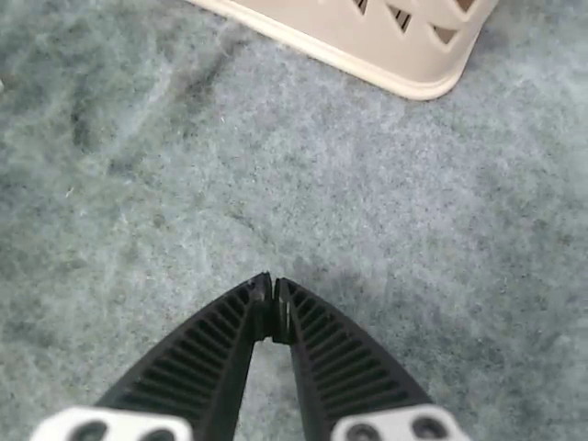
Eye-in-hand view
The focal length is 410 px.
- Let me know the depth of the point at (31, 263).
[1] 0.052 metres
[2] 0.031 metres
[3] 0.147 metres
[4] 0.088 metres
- 3
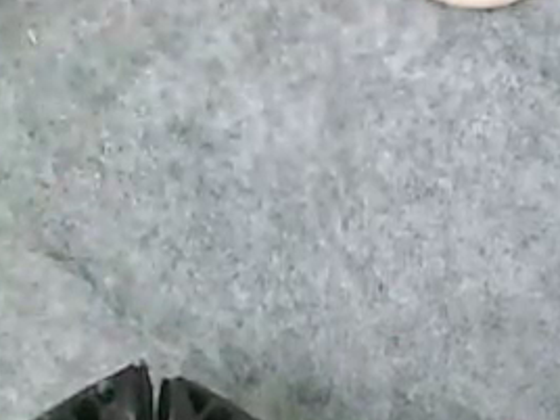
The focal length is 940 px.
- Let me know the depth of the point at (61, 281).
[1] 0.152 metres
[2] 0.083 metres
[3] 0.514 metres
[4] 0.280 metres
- 1
